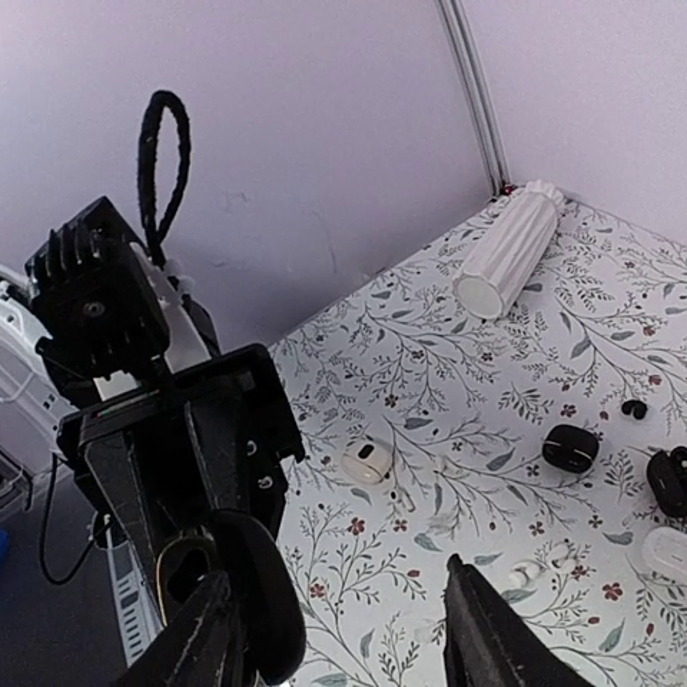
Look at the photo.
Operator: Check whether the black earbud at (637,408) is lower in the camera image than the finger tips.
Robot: no
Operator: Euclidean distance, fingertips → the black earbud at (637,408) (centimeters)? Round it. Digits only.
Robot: 45
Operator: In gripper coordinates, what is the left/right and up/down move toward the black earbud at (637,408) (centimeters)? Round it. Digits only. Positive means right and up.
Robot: 30, -16
